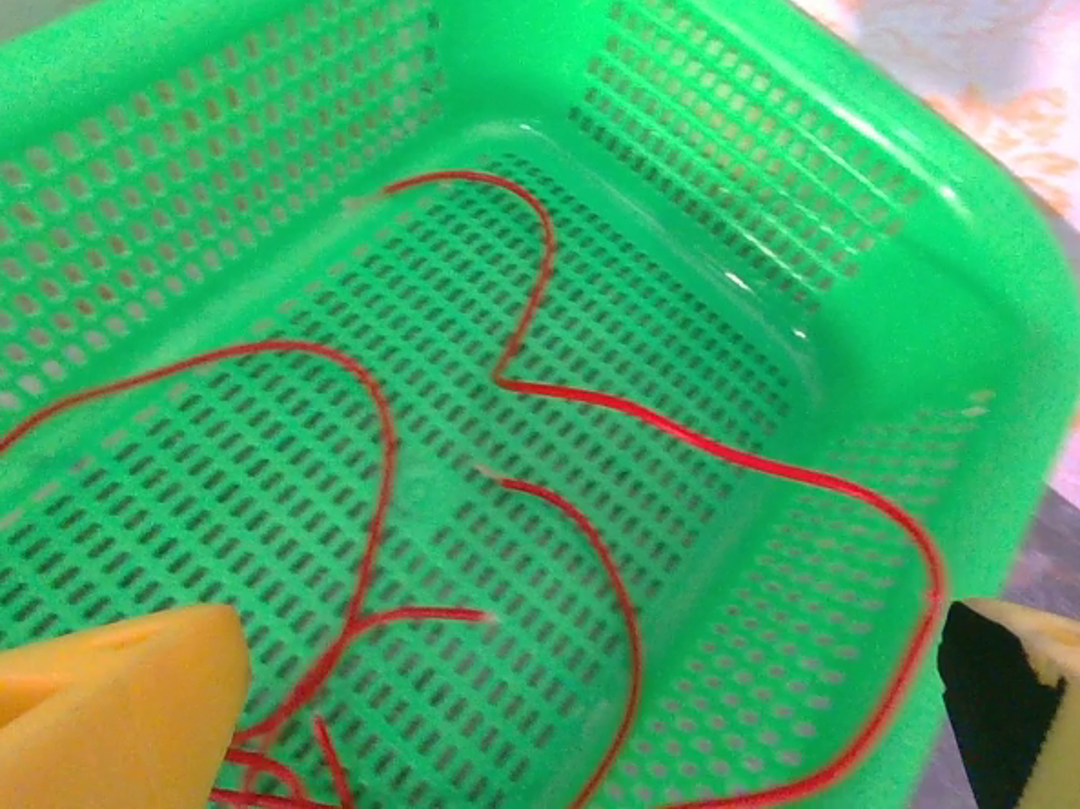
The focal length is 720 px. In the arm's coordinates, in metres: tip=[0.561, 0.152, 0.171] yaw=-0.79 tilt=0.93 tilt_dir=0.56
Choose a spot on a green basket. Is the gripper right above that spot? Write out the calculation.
Green basket: at (798, 270)
Spot straight below the gripper: (458, 685)
Gap right in the picture ~ 0.122 m
Gap up in the picture ~ 0.153 m
Picture right, in the arm's axes = (cos(yaw), sin(yaw)) = (cos(-0.79), sin(-0.79)) = (0.704, -0.710)
Picture up, in the arm's axes = (-sin(yaw), cos(yaw)) = (0.710, 0.704)
Move = gap right * picture right + gap up * picture up = 0.122 * (0.704, -0.710) + 0.153 * (0.710, 0.704) = (0.195, 0.021) m
Goal = tip + move = (0.561, 0.152) + (0.195, 0.021) = (0.756, 0.173) m
Distance to move = sqrt(0.195**2 + 0.021**2) = 0.196 m
Lined up (within 0.02 m)? 0.196 >= 0.02, so no
